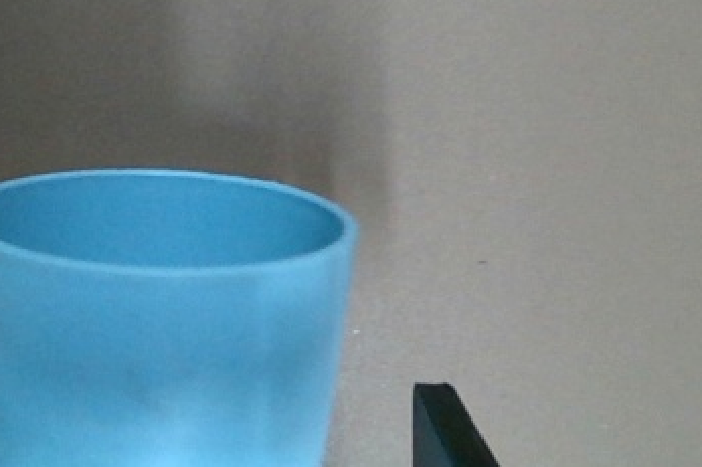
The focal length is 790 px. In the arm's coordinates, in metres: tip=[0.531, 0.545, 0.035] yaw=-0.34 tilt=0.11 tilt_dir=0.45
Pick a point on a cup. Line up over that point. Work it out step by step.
Cup: pixel (152, 399)
Going straight down, the gripper lands at: (184, 403)
Gap right in the picture ≈ -0.006 m
Gap up in the picture ≈ 0.017 m
Picture right, in the arm's axes = (cos(yaw), sin(yaw)) = (cos(-0.34), sin(-0.34)) = (0.943, -0.333)
Picture up, in the arm's axes = (-sin(yaw), cos(yaw)) = (0.333, 0.943)
Move = gap right * picture right + gap up * picture up = -0.006 * (0.943, -0.333) + 0.017 * (0.333, 0.943) = (0.000, 0.018) m
New position = tip + move = (0.531, 0.545) + (0.000, 0.018) = (0.531, 0.563) m
Length of the move = sqrt(0.000^2 + 0.018^2) = 0.018 m
Lined up before the move (within 0.02 m)? 0.018 < 0.02, so yes
